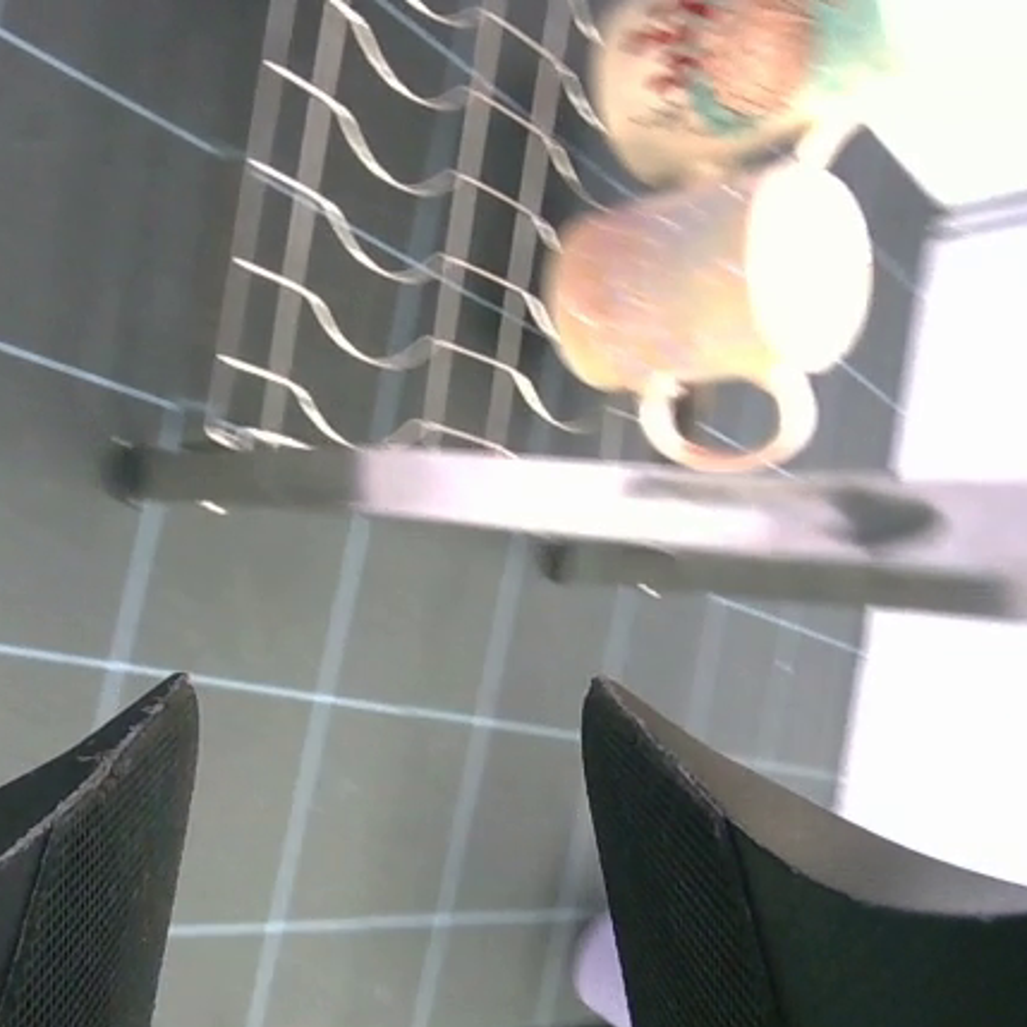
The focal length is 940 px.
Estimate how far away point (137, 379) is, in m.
0.374
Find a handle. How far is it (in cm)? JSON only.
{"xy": [786, 384], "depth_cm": 40.9}
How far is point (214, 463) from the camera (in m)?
0.318
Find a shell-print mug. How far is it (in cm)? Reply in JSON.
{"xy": [728, 281], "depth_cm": 37.7}
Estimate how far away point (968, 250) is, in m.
0.865
